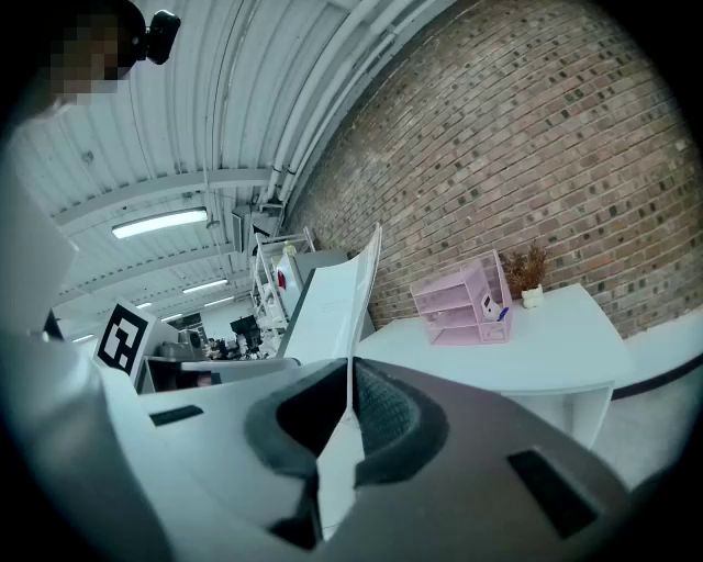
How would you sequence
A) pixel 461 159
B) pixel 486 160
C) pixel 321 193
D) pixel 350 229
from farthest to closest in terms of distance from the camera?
pixel 321 193 > pixel 350 229 > pixel 461 159 > pixel 486 160

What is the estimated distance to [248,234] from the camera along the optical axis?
8.149 feet

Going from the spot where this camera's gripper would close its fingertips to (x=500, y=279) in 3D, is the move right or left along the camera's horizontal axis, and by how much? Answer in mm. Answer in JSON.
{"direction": "right", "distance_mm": 573}

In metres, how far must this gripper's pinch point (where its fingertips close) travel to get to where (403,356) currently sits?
0.697

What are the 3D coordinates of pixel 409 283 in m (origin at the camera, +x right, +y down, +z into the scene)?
(0.410, 0.051, 1.118)

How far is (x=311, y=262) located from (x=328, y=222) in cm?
62.7

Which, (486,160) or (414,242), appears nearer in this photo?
(486,160)

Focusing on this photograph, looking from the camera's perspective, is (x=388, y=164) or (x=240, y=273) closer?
(x=388, y=164)

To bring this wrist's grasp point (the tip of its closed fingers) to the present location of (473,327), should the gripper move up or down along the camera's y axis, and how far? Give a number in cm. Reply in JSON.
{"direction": "down", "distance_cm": 16.7}

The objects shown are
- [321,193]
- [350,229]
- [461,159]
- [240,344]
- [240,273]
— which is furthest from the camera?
[240,344]

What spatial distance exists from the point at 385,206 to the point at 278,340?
215.9 centimetres

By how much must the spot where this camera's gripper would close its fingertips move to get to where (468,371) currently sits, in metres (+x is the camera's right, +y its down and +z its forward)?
(0.366, 0.237, 0.295)

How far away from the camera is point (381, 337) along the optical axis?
1029mm

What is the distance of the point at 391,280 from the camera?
4.042 feet

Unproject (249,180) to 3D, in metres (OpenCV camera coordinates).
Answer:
(-1.152, -1.103, 1.584)

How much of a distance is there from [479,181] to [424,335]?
2.731ft

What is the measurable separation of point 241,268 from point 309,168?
3.335 m

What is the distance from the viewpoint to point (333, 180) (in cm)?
144.4

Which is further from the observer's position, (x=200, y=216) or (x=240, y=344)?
(x=240, y=344)

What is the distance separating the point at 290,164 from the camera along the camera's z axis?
1.436m

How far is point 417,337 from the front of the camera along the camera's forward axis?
79.7 centimetres

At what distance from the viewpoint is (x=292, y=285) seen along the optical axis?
116.8cm

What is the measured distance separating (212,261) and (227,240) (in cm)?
87.2

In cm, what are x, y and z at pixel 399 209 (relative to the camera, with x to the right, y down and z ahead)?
(32.6, -44.9, 103.6)

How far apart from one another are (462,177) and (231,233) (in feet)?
11.057

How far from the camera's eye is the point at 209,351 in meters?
3.762

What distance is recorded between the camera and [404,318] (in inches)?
47.56
